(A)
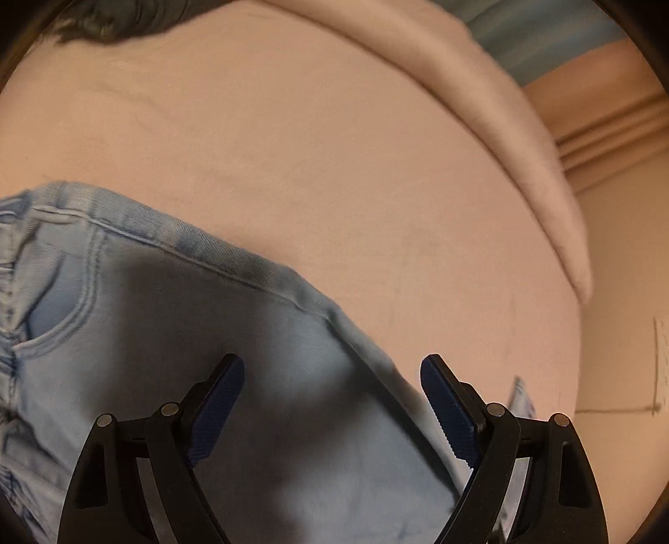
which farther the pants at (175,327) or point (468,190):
Point (468,190)
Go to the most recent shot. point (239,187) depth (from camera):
0.147 meters
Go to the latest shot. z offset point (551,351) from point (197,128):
0.213 meters
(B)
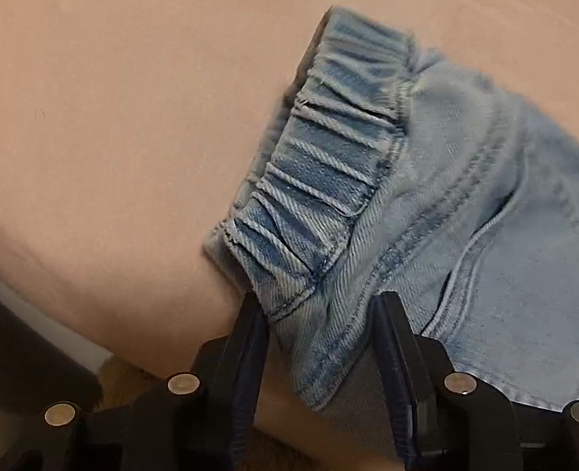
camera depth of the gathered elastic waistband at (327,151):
0.119 meters
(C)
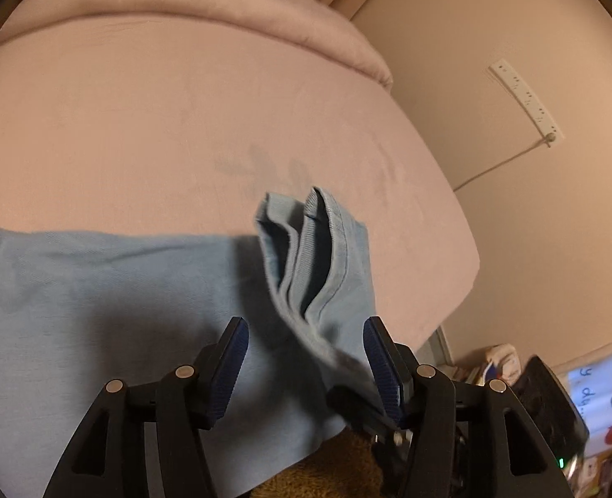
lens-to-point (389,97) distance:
0.625 meters
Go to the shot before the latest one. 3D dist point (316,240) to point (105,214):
0.082 meters
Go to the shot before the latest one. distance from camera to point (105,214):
0.147 meters
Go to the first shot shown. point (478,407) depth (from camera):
0.070 meters
